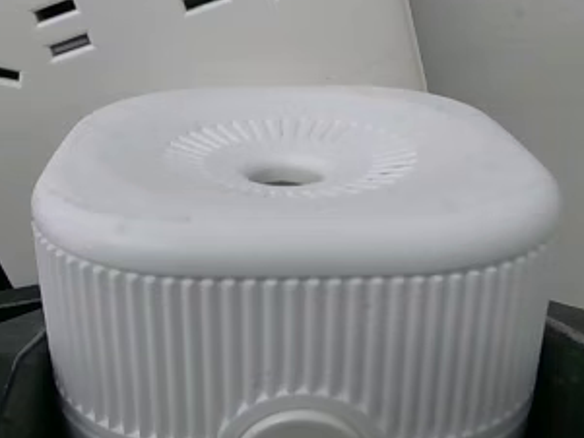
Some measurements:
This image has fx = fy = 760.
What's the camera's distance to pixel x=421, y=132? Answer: I'd estimate 0.098 meters.
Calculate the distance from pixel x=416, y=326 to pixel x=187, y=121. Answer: They're about 0.049 meters apart.
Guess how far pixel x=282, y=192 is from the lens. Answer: I'd say 0.076 meters.
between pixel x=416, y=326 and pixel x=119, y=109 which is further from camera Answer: I'd go with pixel x=119, y=109.
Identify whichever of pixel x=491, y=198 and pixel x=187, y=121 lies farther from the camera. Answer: The farther one is pixel x=187, y=121.
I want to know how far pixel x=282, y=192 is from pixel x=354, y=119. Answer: Looks like 0.032 meters.
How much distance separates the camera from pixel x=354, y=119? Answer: Maybe 0.105 meters.
